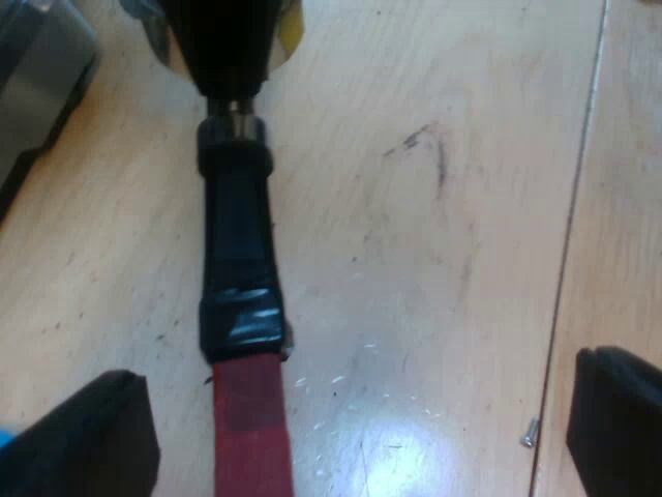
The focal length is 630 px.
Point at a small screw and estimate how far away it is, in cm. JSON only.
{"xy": [528, 440], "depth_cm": 28.4}
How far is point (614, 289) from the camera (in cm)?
31.2
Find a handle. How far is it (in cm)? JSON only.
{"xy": [242, 311], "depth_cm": 18.3}
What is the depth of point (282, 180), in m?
0.335
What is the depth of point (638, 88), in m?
0.360
